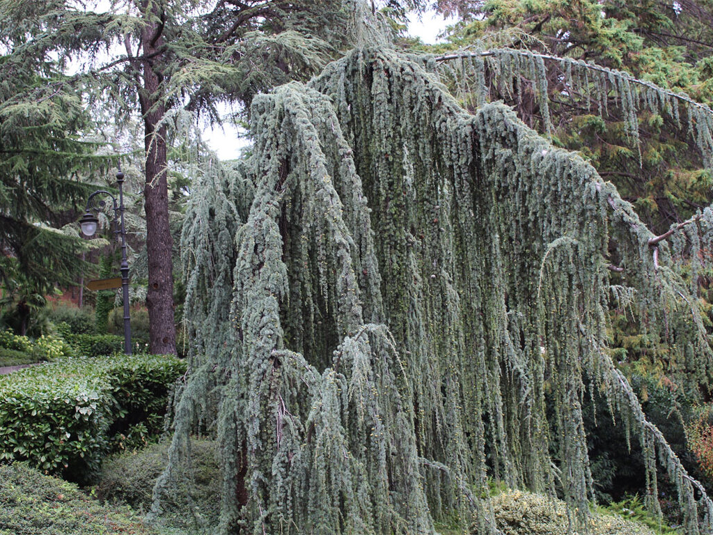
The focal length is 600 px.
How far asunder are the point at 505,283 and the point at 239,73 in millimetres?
7439

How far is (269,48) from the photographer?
965 cm

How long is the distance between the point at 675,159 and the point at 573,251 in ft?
32.4

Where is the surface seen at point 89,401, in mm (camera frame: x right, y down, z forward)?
(-2680, 1345, 5900)

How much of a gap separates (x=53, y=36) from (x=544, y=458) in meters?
10.7

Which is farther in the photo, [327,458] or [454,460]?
[454,460]

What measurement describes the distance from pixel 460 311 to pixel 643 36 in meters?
11.3

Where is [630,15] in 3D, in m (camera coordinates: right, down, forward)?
(5.26, -4.84, 11.71)

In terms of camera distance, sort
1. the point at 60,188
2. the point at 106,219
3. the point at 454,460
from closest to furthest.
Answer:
the point at 454,460
the point at 60,188
the point at 106,219

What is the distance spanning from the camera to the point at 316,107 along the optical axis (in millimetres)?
3507

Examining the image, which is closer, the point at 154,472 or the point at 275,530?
the point at 275,530

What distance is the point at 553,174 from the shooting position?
288cm

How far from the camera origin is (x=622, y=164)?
11.7 m

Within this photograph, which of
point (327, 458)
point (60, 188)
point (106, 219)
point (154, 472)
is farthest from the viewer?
point (106, 219)

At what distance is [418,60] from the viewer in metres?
3.95

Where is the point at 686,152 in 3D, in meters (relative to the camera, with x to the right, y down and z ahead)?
(6.24, -2.18, 11.56)

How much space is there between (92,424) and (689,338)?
5.43 meters

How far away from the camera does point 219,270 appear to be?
3.82 meters

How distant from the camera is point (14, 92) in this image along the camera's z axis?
10695 mm

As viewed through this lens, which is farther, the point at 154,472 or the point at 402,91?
the point at 154,472

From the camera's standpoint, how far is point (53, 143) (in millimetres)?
14724

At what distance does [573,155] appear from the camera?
286 centimetres

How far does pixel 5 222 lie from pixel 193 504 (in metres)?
13.1
